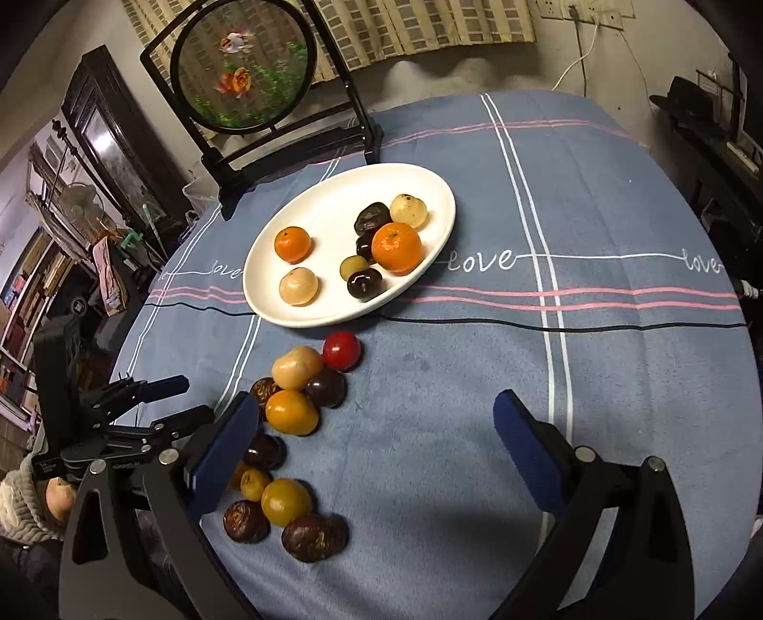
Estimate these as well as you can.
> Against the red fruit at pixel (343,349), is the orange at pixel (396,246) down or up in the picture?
up
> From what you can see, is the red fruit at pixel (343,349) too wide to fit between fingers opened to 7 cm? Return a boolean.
false
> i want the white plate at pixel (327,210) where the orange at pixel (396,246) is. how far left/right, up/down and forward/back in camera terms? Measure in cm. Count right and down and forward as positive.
[+8.6, +8.4, -13.5]
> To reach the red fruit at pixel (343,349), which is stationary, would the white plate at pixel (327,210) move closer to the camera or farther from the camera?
closer
